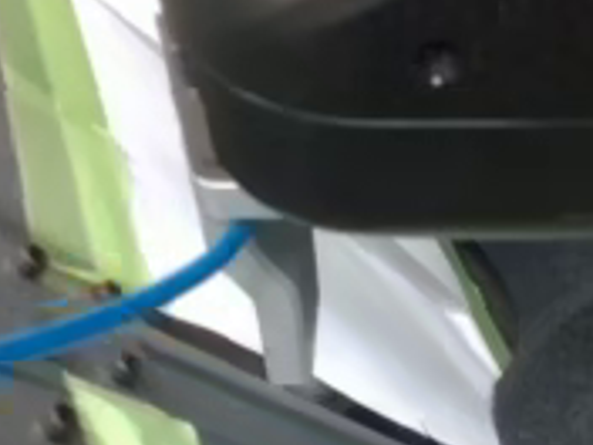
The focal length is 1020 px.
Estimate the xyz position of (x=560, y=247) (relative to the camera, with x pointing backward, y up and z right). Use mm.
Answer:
(-761, -18, 200)

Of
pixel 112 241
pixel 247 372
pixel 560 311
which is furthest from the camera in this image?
pixel 560 311

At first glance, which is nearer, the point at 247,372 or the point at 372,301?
the point at 247,372

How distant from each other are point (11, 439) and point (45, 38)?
21.5 centimetres

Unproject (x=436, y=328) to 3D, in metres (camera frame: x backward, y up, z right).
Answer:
(-0.633, -0.066, 0.087)

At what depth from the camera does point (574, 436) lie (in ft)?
1.852

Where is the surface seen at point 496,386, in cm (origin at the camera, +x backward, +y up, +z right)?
(-65.2, -10.6, 13.0)

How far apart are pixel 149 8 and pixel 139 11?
0.077 ft

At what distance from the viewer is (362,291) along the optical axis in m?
0.555

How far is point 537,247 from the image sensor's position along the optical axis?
0.783m

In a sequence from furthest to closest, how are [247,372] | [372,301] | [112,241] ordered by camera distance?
[372,301], [247,372], [112,241]

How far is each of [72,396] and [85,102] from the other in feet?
0.533

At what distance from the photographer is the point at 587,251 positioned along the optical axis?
0.734m

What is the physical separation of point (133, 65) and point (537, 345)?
0.336 m

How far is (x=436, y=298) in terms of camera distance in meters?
0.681

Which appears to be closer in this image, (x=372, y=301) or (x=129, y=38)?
(x=129, y=38)

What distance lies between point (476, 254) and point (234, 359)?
0.481 m

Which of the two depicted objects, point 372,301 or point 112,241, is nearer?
point 112,241

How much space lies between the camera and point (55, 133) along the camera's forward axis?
379 mm

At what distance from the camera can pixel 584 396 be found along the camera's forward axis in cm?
58.2

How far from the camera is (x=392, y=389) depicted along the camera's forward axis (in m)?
0.483

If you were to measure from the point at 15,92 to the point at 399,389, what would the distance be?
225 mm

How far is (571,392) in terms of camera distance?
0.591 metres
